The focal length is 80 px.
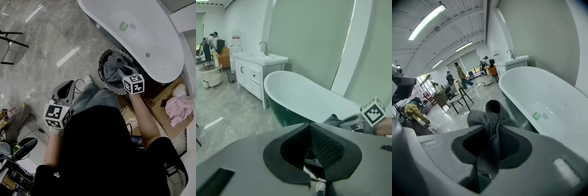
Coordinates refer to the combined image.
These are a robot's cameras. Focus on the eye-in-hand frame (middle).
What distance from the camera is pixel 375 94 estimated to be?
2.848 ft

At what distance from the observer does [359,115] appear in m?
0.263

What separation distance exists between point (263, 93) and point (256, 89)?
0.590 feet

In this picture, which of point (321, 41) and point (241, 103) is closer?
point (321, 41)

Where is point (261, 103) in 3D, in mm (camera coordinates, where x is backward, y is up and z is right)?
(-1525, -119, -606)

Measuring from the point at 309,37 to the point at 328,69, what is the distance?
62.6 cm

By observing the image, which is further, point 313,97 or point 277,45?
point 277,45

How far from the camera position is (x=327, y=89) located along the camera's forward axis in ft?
3.548

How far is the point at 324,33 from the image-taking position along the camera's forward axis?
89.8 cm

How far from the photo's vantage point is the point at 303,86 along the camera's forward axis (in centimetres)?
122.6

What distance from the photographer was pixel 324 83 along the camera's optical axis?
1.260 m

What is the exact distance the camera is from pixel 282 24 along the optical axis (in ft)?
3.879

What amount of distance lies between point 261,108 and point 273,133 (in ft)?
4.768

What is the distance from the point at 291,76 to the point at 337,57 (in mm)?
746

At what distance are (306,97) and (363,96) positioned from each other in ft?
3.059

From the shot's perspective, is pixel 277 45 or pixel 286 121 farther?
pixel 277 45

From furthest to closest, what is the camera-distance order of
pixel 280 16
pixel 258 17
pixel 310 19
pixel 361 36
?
pixel 258 17 → pixel 280 16 → pixel 310 19 → pixel 361 36

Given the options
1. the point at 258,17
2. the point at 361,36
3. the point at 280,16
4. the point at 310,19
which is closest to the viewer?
the point at 361,36

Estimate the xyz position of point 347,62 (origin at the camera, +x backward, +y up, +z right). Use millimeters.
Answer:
(-805, 434, 667)

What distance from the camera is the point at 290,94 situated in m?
1.222

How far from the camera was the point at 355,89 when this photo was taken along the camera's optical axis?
102.0cm

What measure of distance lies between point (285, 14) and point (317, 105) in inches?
70.61

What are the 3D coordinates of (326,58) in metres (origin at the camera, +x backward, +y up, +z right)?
(-1.064, 0.594, 0.490)
